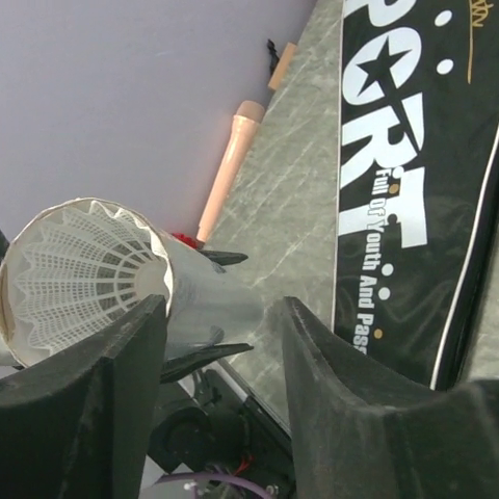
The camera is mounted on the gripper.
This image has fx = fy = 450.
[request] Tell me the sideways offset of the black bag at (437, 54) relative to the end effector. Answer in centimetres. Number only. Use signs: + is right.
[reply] 21.4
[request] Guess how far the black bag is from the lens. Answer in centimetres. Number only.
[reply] 47.5
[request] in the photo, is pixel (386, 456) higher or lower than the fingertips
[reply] lower
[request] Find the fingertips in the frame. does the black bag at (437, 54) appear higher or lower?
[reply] higher
